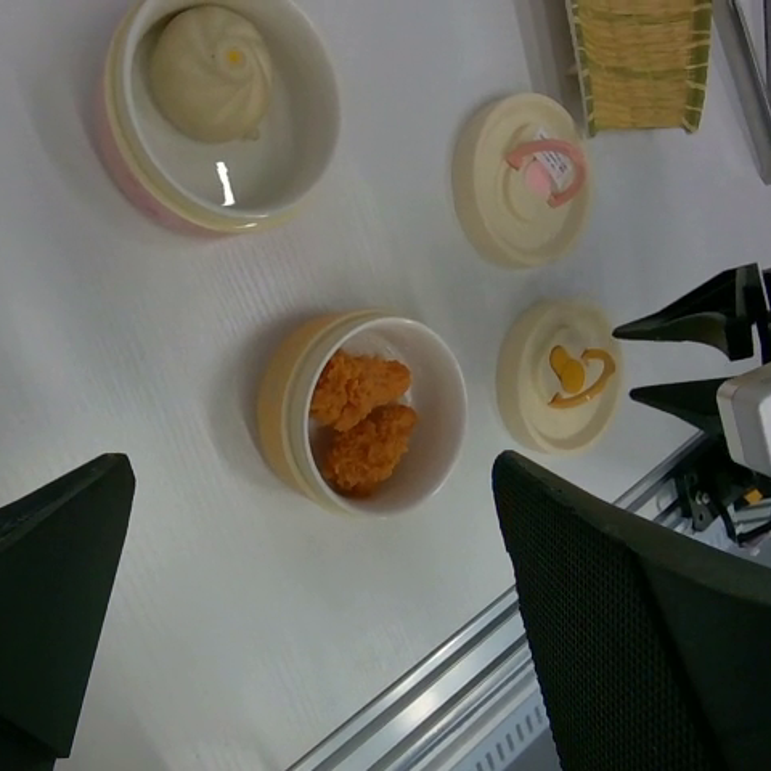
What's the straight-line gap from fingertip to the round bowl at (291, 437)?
176 millimeters
